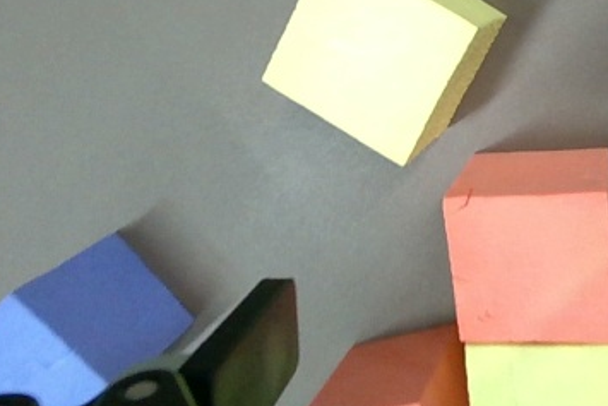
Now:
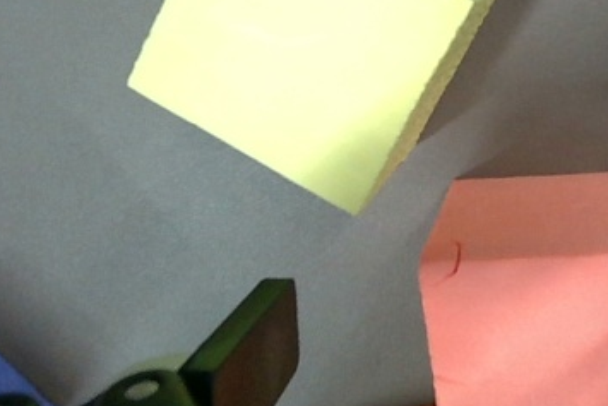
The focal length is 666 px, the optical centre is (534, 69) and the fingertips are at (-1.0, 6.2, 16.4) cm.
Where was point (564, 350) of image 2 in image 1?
[539, 260]
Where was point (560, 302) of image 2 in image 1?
[537, 226]
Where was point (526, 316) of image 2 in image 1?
[514, 235]
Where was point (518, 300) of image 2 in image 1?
[509, 225]
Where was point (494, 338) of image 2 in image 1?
[493, 251]
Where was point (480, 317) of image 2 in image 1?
[483, 236]
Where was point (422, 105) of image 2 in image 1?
[447, 96]
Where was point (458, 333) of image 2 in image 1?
[469, 247]
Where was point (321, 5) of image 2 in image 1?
[382, 31]
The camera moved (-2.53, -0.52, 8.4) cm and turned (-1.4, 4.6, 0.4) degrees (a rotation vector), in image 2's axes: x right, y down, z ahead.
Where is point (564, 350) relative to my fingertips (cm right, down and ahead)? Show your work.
In image 1: (539, 260)
Lens distortion: small
With the camera's turn undone = (539, 260) rotated by (1.4, -4.6, -0.4) degrees = (487, 243)
Parallax in y = 243 - 350 = -107 px
Pixels from centre = 243 - 69 = 174 px
Depth = (focal length · move down - pixels from centre · move ahead) / parallax = (666 · (-0.52) - 174 · 8.4) / (-107) = (-346.32 - 1461.6) / (-107) = -1807.92 / (-107) = 16.9 cm
Right of the camera = (x - centre x) · depth / focal length = (564 - 534) · 16.9 / 666 = 0.8 cm
Down from the camera = (y - centre y) · depth / focal length = (350 - 69) · 16.9 / 666 = 7.1 cm
From the fingertips = (right, down, depth) - fingertips = (0.8, 7.1, 16.9) - (-1.0, 6.2, 16.4) = (1.8, 0.9, 0.5) cm
Is that point where the fingertips would close? maybe
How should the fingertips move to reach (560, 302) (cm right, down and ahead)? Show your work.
In image 1: (537, 226)
Lens distortion: small
With the camera's turn undone = (537, 226) rotated by (1.4, -4.6, -0.4) degrees = (485, 209)
Parallax in y = 209 - 302 = -93 px
Pixels from centre = 209 - 69 = 140 px
Depth = (focal length · move down - pixels from centre · move ahead) / parallax = (666 · (-0.52) - 140 · 8.4) / (-93) = (-346.32 - 1176) / (-93) = -1522.32 / (-93) = 16.4 cm
Right of the camera = (x - centre x) · depth / focal length = (560 - 534) · 16.4 / 666 = 0.6 cm
Down from the camera = (y - centre y) · depth / focal length = (302 - 69) · 16.4 / 666 = 5.7 cm
From the fingertips = (right, down, depth) - fingertips = (0.6, 5.7, 16.4) - (-1.0, 6.2, 16.4) = (1.6, -0.5, 0.0) cm
Is that point where the fingertips would close? yes
